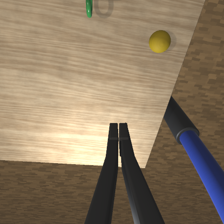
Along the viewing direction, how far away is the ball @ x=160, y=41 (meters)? About 0.425 meters.
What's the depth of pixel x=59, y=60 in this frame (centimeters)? Maybe 49.0 centimeters.
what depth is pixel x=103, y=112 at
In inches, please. It's roughly 23.3 inches from the lens.
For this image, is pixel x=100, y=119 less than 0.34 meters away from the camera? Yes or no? No
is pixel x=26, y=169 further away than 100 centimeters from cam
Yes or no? Yes
